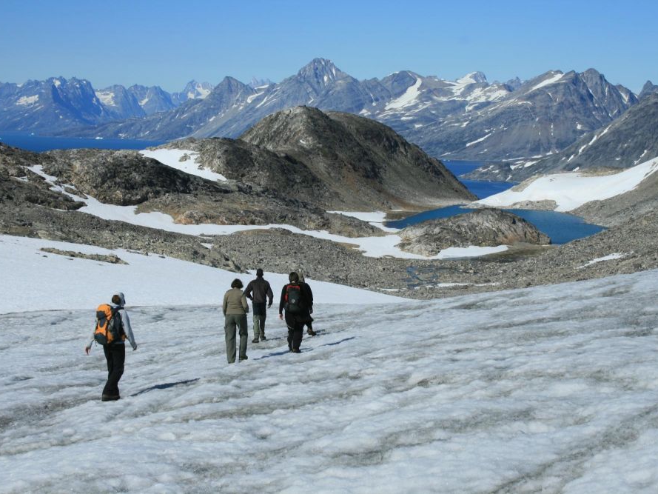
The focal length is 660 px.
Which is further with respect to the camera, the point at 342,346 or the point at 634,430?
the point at 342,346

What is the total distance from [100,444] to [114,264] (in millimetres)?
29920

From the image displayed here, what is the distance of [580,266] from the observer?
162ft

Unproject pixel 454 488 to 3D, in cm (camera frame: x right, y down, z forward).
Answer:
(164, 314, 855)

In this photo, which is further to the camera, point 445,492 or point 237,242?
point 237,242

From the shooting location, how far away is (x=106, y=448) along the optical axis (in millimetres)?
10884

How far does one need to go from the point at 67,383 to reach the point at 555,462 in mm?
12505

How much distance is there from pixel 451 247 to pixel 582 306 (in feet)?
195

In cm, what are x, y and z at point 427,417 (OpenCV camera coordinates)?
(171, 296, 1141)

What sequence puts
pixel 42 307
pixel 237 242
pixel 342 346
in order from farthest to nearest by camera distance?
pixel 237 242
pixel 42 307
pixel 342 346

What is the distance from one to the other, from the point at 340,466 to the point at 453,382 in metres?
4.43

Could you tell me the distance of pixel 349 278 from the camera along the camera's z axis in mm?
56820

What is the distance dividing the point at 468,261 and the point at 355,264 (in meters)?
13.4

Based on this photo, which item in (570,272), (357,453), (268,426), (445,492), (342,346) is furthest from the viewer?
(570,272)

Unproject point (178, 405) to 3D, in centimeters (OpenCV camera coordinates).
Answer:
(-317, 333, 1379)

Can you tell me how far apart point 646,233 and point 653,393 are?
4762cm

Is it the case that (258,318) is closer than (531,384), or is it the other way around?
(531,384)

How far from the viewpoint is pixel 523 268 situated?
56.6 metres

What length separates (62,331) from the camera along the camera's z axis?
2476 centimetres

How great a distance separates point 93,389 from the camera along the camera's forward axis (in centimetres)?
1616

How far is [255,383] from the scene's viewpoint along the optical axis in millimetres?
15165

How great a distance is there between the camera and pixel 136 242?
52.4 m

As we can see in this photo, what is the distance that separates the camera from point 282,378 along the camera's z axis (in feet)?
50.5
